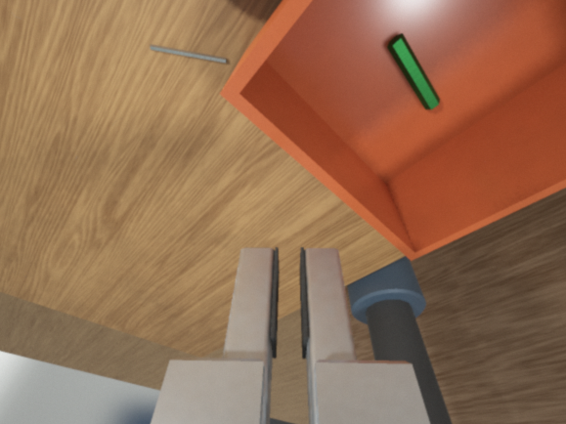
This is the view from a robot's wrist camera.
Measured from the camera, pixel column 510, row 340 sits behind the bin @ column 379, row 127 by 10 inches.
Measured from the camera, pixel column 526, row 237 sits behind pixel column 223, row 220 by 10 inches.
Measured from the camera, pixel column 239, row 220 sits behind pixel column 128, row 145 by 2 inches.
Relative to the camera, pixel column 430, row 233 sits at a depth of 7 inches.
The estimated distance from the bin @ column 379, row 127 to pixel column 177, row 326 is 16 inches.
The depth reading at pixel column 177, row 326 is 17 inches.
